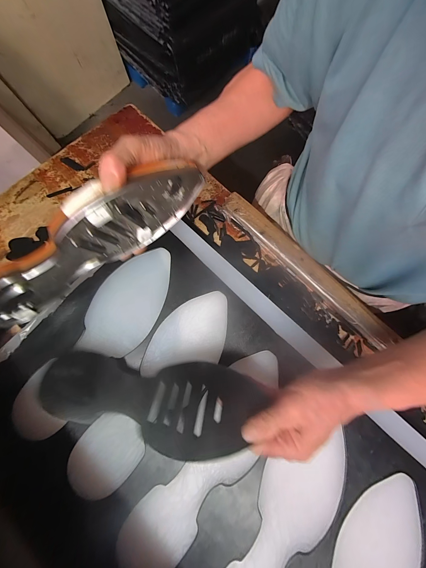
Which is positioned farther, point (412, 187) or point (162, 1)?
point (162, 1)

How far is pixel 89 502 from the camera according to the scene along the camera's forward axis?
1.107 ft

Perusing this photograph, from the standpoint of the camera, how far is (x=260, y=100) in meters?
0.295

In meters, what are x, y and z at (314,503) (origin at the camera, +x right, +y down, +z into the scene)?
(0.128, 0.268, 0.345)

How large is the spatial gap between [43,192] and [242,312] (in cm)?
39.9

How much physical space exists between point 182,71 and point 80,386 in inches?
55.65

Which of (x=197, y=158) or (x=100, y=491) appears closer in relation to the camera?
(x=197, y=158)

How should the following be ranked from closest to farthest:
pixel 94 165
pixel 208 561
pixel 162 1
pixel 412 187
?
pixel 412 187
pixel 208 561
pixel 94 165
pixel 162 1

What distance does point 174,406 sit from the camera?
315mm

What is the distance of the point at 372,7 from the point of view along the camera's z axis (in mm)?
146

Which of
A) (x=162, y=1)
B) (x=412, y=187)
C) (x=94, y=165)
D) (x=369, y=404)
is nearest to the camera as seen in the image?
(x=412, y=187)

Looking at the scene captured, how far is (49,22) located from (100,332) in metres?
1.483

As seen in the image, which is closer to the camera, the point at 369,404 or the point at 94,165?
the point at 369,404

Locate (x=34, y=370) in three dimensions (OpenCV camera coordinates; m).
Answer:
(-0.245, 0.113, 0.355)

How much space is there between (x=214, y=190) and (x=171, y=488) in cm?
43.5

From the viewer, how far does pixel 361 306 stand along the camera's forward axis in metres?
0.384

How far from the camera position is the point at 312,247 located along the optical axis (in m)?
0.371

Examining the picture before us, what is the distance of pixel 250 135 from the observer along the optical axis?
32.8cm

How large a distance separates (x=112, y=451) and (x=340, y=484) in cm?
29.2

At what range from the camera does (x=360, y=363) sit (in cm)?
30.9

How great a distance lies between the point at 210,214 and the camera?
1.372 feet

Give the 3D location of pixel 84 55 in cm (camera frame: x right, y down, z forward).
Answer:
(-67.8, -121.0, 112.9)

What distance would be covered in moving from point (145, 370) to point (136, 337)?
0.046m
